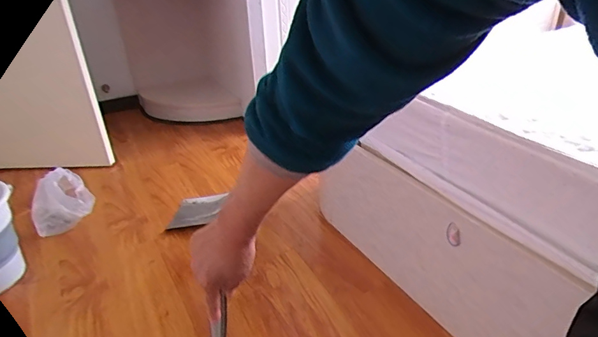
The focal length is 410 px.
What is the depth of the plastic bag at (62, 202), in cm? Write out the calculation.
Edges: (32, 221), (84, 182)
Actual span ≈ 20.1 cm
Span in the image = √((84 - 32)² + (221 - 182)²) = 65 px
Distance = focal length × actual span / span in the image = 410 × 20.1 / 65 = 126.8 cm
